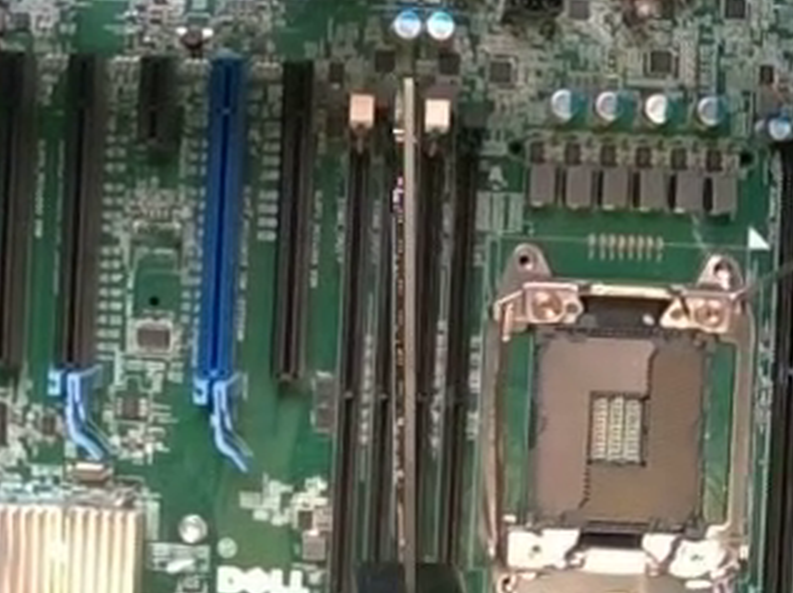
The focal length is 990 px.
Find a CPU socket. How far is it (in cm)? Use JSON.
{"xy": [621, 424], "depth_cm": 28.3}
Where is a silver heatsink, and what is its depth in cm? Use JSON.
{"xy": [63, 574], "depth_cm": 27.9}
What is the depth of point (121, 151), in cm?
28.7
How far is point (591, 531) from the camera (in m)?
0.282
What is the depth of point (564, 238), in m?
0.285
